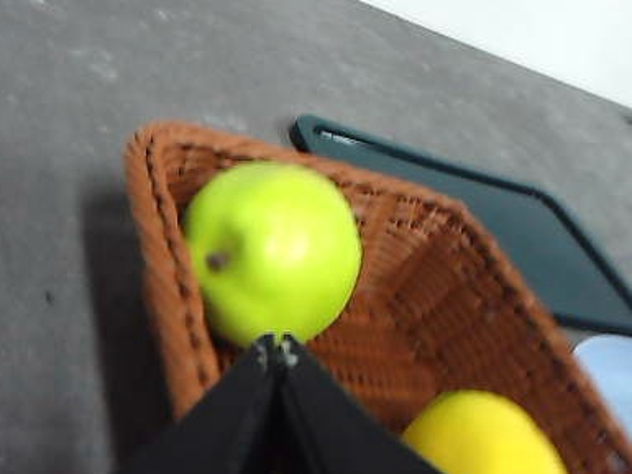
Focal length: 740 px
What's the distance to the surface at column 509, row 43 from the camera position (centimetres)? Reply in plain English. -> In camera coordinates, the surface at column 509, row 43 has a depth of 95.9 cm.
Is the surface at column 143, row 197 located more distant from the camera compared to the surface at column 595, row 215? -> No
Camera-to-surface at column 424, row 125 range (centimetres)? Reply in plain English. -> The photo places the surface at column 424, row 125 at a depth of 65.4 cm.
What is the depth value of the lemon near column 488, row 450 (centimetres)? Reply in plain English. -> The lemon near column 488, row 450 is at a depth of 25.8 cm.
